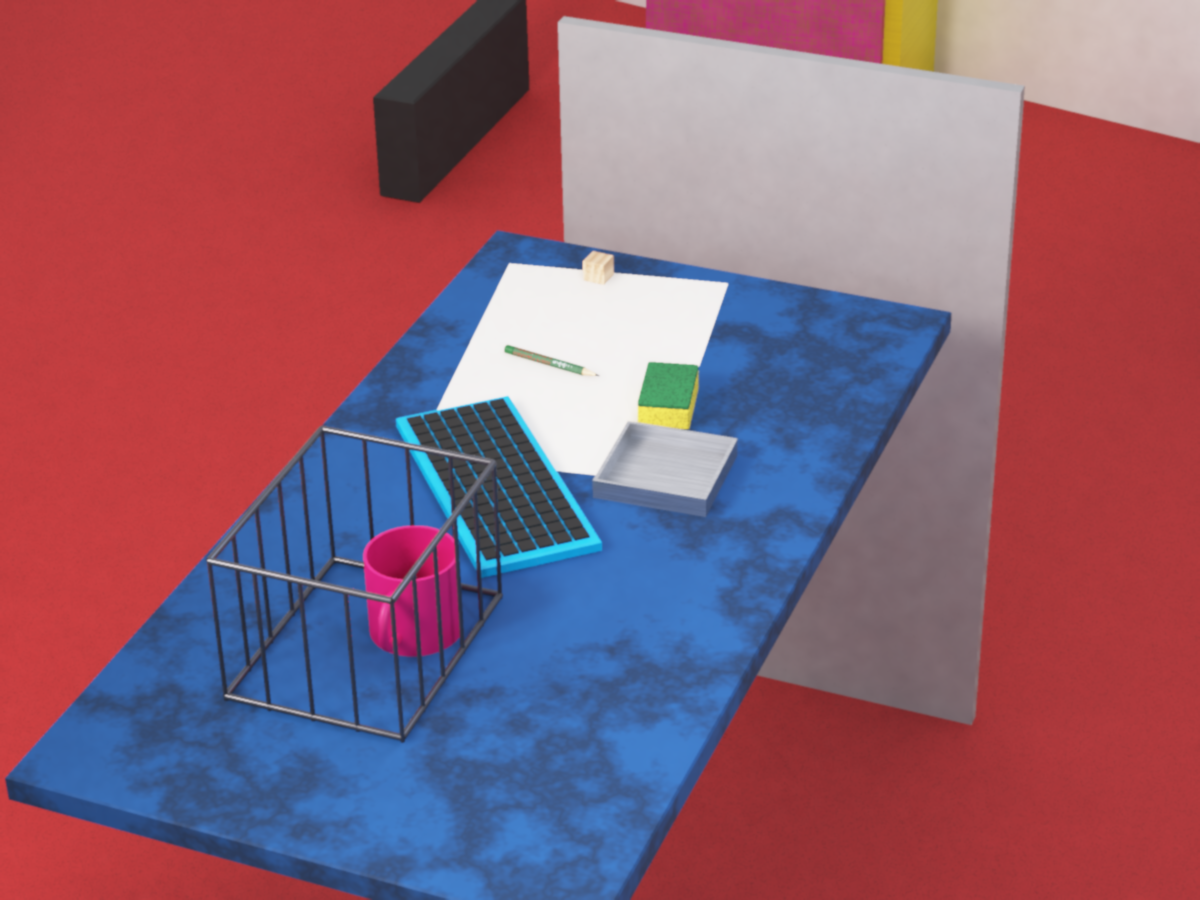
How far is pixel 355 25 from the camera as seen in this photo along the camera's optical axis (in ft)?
18.668

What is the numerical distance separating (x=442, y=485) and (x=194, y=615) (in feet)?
1.020

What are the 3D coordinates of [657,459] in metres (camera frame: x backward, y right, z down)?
(-2.791, 0.062, 0.010)

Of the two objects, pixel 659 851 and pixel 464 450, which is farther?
pixel 659 851

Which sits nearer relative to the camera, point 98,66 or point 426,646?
point 426,646

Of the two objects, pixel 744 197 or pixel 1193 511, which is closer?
pixel 744 197

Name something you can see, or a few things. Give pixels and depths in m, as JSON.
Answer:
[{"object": "keyboard", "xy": [523, 485], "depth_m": 2.729}, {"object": "tray", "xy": [665, 468], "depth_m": 2.776}]

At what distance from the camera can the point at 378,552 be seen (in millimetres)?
2537

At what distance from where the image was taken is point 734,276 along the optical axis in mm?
3125

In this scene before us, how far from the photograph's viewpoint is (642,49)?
3.292 m

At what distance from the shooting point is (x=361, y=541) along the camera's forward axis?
105.49 inches

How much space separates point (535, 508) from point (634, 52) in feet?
2.730

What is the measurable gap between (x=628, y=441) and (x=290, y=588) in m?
0.451

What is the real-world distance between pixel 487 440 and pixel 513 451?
0.038 metres

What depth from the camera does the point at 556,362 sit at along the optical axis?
9.677 feet

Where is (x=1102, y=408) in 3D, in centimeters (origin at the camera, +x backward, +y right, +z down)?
(-434.4, 83.7, -6.9)

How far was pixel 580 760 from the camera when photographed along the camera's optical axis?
2.384 metres

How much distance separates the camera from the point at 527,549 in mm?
2633
